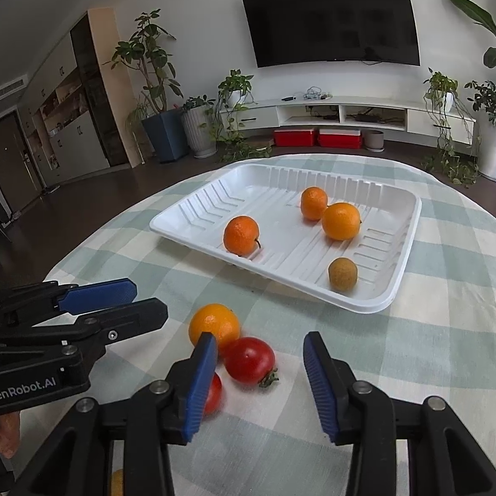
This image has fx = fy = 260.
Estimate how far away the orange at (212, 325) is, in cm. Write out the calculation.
Physical span ≈ 3.6 cm
Edges: (190, 321), (240, 331)
Span in pixels = √((240 - 190)² + (331 - 321)²) = 51 px
Distance from the camera = focal length · physical span / span in pixels = 260 · 3.6 / 51 = 18.4 cm
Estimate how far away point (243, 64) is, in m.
1.717
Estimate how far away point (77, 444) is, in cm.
4.7
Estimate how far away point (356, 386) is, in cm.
7.8
